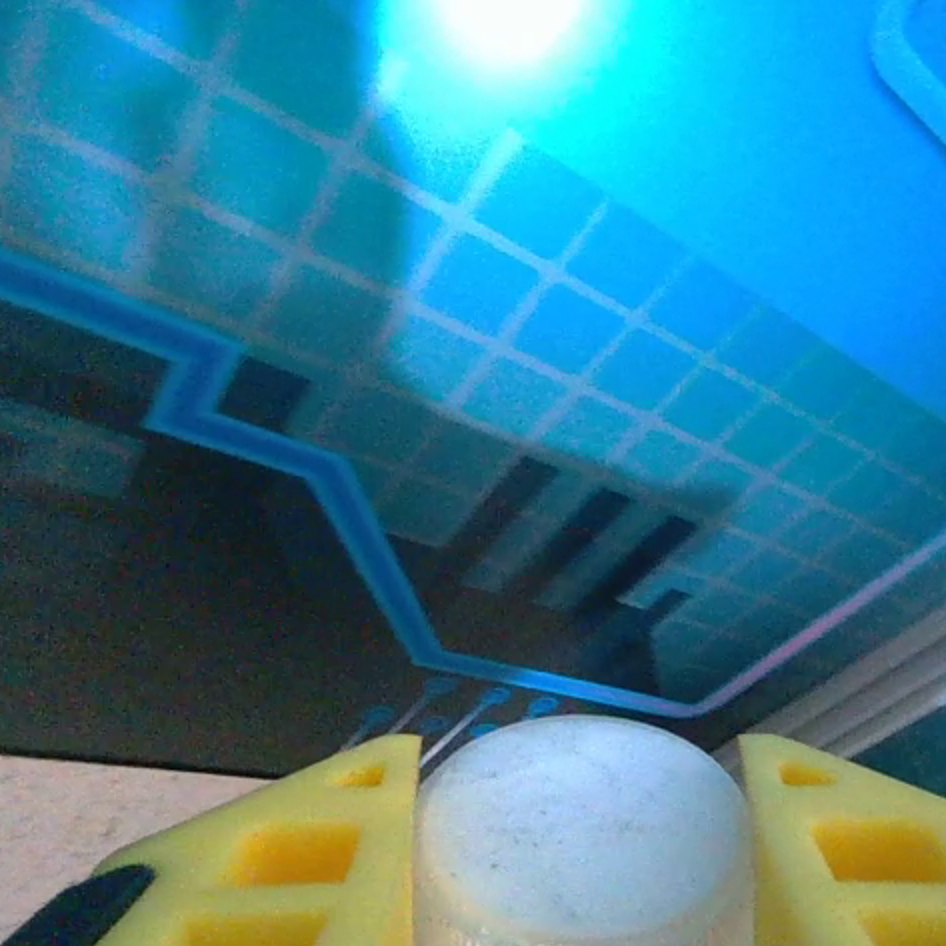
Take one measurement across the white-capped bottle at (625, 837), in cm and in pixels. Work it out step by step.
True size: about 2.8 cm
Opposite edges: (419, 837), (751, 837)
Size in the image = 751 - 419 = 332 px
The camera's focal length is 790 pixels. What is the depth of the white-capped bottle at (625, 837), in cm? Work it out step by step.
Depth = focal length * true size / size in the image = 790 * 2.8 / 332 = 6.7 cm
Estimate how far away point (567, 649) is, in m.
0.440
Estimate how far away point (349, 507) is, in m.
0.326
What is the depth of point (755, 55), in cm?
22.5
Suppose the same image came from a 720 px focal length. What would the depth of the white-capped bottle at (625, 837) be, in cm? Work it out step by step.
Depth = focal length * true size / size in the image = 720 * 2.8 / 332 = 6.1 cm
